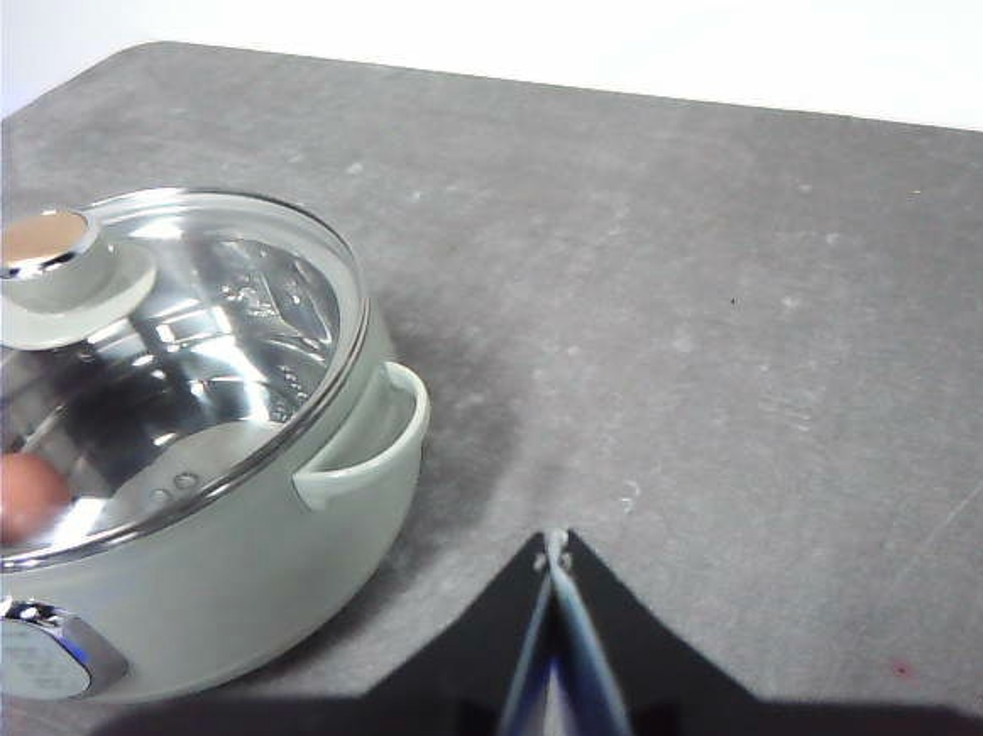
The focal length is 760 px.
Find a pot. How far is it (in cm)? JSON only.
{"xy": [205, 381], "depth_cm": 45.0}
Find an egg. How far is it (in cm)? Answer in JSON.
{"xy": [36, 494], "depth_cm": 36.7}
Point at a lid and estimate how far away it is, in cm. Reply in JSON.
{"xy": [181, 325], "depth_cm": 42.9}
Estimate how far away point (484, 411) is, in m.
0.486
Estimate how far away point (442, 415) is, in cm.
48.6
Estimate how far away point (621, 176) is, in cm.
66.0
